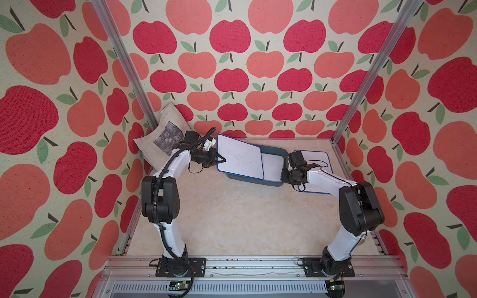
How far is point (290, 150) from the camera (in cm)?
116.8
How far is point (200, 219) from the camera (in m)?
0.888
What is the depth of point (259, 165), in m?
1.055
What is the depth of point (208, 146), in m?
0.858
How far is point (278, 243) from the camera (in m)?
0.823
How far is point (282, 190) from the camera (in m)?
0.992
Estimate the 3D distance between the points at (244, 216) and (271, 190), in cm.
20.8
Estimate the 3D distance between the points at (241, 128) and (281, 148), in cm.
30.7
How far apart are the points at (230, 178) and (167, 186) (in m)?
0.541
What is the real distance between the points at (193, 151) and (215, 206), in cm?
36.2
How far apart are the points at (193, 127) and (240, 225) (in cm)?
68.9
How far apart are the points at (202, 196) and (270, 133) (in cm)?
62.0
